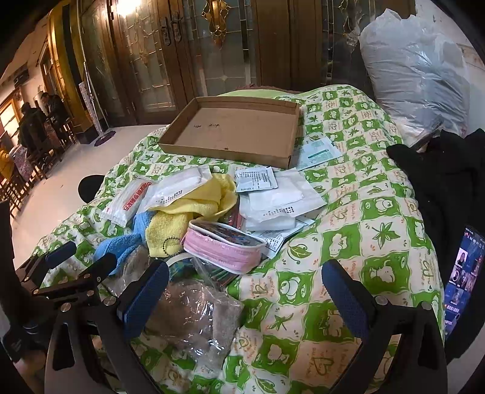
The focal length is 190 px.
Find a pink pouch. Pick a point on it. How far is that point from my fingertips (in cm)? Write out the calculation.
Where the fingertips would meet: at (247, 259), depth ≈ 12.9 cm
Pink pouch: at (231, 249), depth ≈ 22.8 cm
Ahead = object depth - fingertip depth = 22.8 - 12.9 = 9.9 cm
Right of the fingertips ≈ -1.9 cm
Down from the fingertips ≈ 1.6 cm
Straight-line distance = √(ahead² + right² + down²) = √(9.9² + (-1.9)² + 1.6²) = 10.2 cm
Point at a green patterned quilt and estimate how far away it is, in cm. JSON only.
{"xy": [293, 344], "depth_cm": 14.8}
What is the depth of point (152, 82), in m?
1.310
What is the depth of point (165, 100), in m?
1.436
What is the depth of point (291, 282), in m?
0.197
